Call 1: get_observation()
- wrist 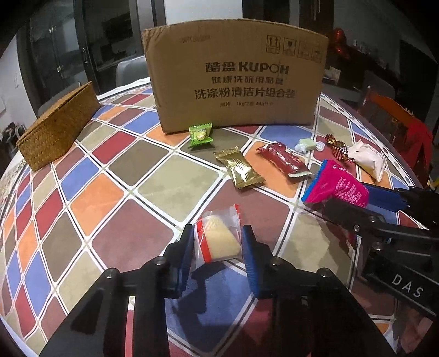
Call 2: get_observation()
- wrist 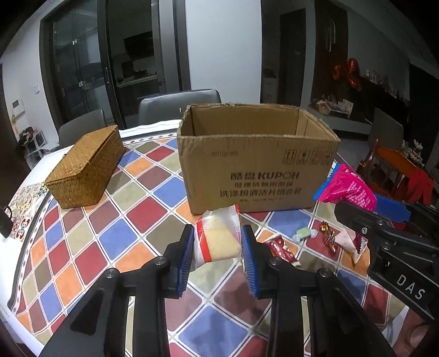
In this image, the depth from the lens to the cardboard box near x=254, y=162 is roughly 21.5 cm.
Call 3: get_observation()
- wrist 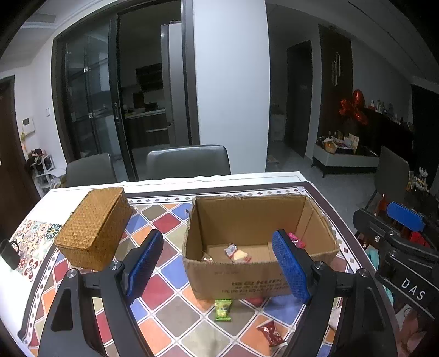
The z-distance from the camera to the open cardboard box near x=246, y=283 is 22.3 cm.
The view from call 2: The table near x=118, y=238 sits 25.7 cm from the camera.
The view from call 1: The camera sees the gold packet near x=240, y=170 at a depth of 16.2 cm.
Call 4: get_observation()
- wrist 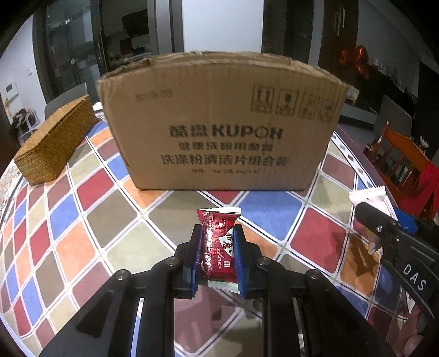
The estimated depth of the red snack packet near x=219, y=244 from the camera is 10.3 cm.
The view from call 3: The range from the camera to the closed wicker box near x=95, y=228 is 32.0 cm.
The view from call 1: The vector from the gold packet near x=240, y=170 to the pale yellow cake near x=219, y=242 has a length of 7.8 cm.
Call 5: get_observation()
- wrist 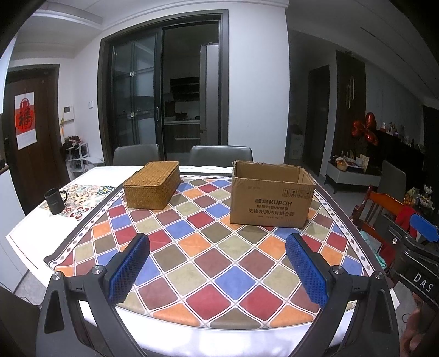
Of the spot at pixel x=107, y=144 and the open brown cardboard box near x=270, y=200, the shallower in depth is the open brown cardboard box near x=270, y=200.
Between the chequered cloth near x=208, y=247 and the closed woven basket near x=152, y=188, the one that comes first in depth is the chequered cloth.
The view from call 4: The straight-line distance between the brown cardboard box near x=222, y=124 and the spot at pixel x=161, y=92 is 5.8 cm.
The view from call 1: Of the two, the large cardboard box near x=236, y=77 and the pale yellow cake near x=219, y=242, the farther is the large cardboard box.
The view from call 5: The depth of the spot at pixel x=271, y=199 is 43.5 cm.
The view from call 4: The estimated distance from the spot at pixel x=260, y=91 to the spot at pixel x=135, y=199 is 19.4 cm.
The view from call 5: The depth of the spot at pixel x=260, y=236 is 44.4 cm.
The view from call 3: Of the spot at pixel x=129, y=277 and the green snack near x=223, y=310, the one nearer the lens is the spot at pixel x=129, y=277.
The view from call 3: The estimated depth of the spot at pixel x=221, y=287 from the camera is 23.4 cm.
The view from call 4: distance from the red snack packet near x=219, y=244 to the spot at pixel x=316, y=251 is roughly 12.9 cm
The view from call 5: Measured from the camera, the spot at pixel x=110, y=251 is 36.7 cm away.
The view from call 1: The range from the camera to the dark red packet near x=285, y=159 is 16.0 cm.
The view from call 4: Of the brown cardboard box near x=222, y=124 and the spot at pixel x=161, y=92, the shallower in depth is the spot at pixel x=161, y=92.
